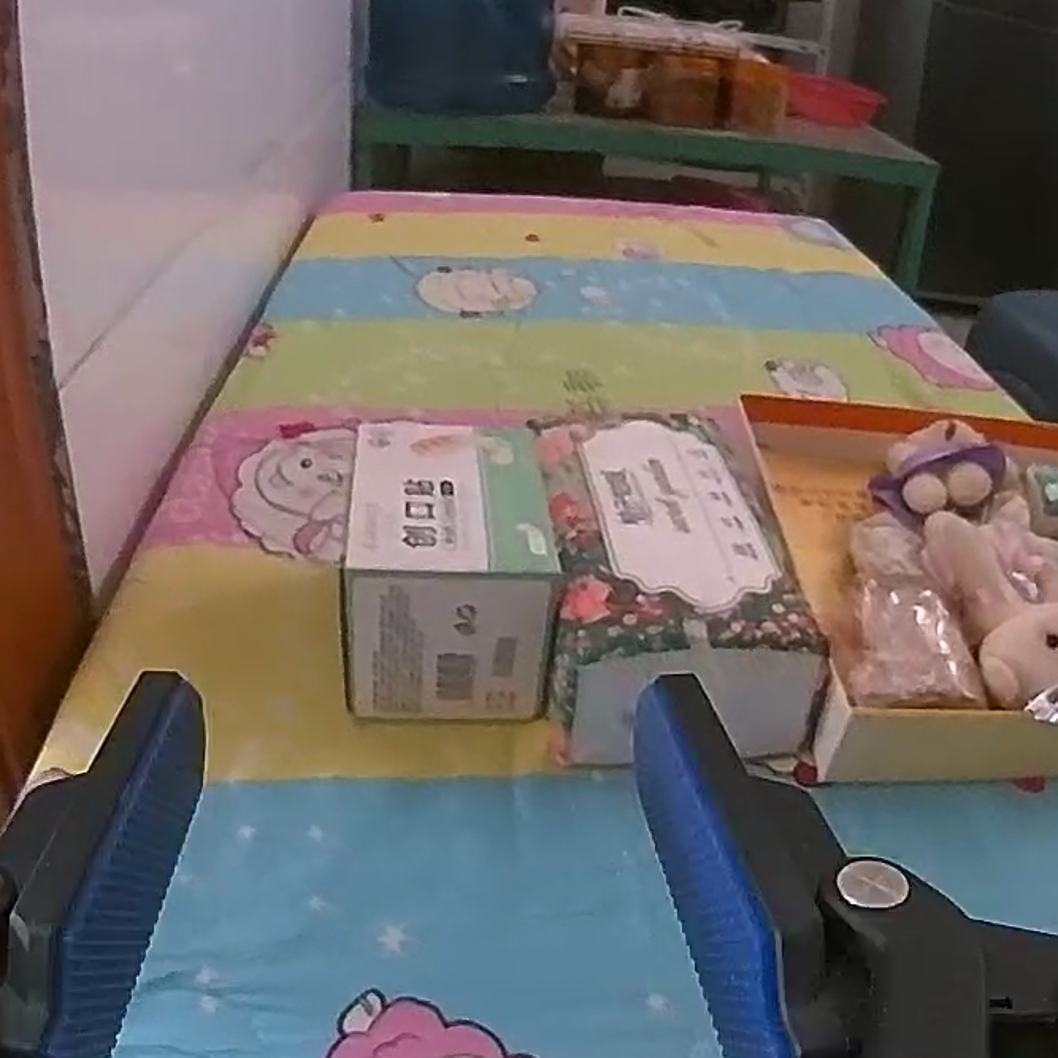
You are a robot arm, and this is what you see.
How long does the green-white box at (448, 581) measure from end to end in centimeters? Digits only. Answer: 10.5
Looking at the green-white box at (448, 581), how wide is it in centimeters? Digits only. Answer: 6.6
For this photo, is the green-white box at (448, 581) or the blue stool at (1057, 351) closer to the camera? Answer: green-white box
i need the depth for the orange-rimmed cardboard box at (819, 451)
Use centimeters. Digits only. Answer: 48.4
